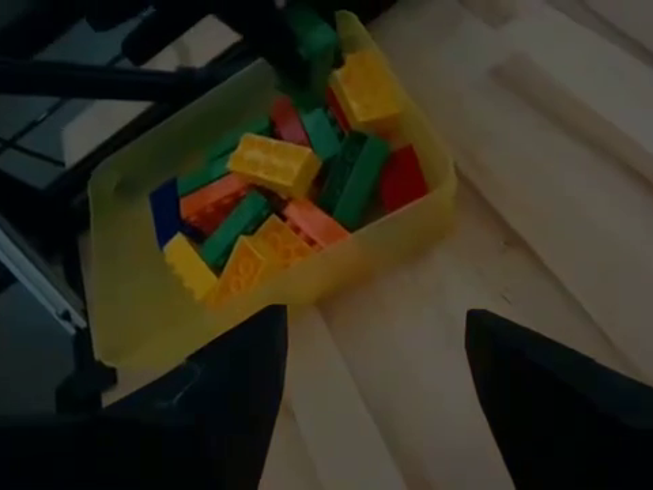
The estimated depth of the point at (619,350) from the camera is 22.9cm.
From the viewpoint of this photo, the point at (612,67) is 29.6cm away.
Along the camera's viewing axis, the point at (377,70) is 31.7cm out.
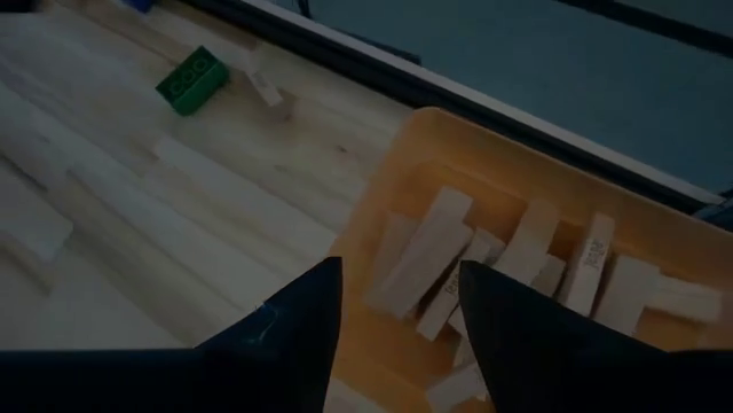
The estimated depth of the point at (269,274) from the camera is 31.1cm.
From the viewpoint of this photo, the point at (488,231) is 29.3cm away.
Along the camera's viewing axis, the point at (158,176) is 35.2cm out.
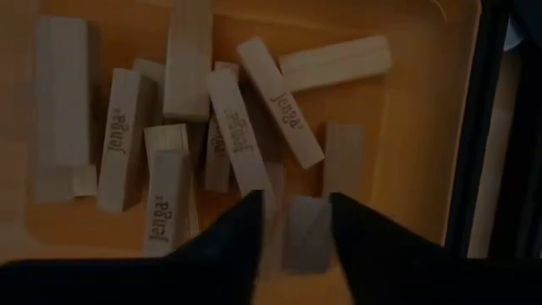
The estimated depth of the point at (118,164) from the camera is 14.5cm.
From the viewpoint of this photo, the point at (208,16) is 16.5cm away.
Along the camera's viewing axis, the point at (14,100) is 17.6cm out.
